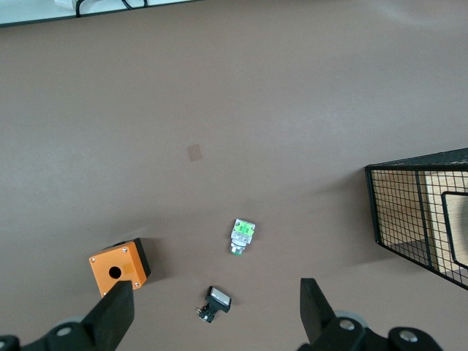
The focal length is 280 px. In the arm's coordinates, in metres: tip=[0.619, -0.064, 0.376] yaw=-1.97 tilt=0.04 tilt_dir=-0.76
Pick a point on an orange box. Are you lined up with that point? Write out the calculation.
Orange box: at (122, 261)
Spot straight below the gripper: (228, 201)
Error right in the image ≈ -0.184 m
Error up in the image ≈ -0.092 m
Image right, in the arm's axes = (cos(yaw), sin(yaw)) = (cos(-1.97), sin(-1.97)) = (-0.389, -0.921)
Image up, in the arm's axes = (-sin(yaw), cos(yaw)) = (0.921, -0.389)
Move = error right * image right + error up * image up = -0.184 * (-0.389, -0.921) + (-0.092) * (0.921, -0.389) = (-0.013, 0.205) m
New position = tip + move = (0.619, -0.064) + (-0.013, 0.205) = (0.606, 0.141) m
Length of the move = sqrt((-0.013)^2 + 0.205^2) = 0.205 m
Lined up (within 0.02 m)? 0.205 >= 0.02, so no
